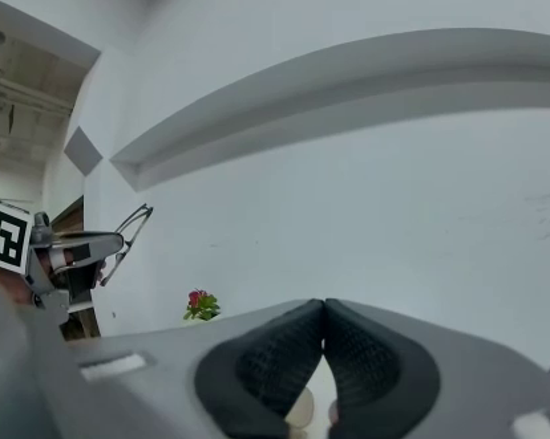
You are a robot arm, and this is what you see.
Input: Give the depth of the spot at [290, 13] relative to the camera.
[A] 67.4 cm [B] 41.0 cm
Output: [B]
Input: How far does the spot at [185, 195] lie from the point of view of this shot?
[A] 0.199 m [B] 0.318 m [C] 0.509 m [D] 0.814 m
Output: [D]
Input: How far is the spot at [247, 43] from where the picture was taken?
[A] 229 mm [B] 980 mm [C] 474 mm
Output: [C]
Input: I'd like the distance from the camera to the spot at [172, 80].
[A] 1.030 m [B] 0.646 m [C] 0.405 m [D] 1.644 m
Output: [B]
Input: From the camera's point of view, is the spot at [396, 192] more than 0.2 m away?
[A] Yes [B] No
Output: [A]
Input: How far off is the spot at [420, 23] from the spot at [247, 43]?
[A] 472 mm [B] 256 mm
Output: [A]
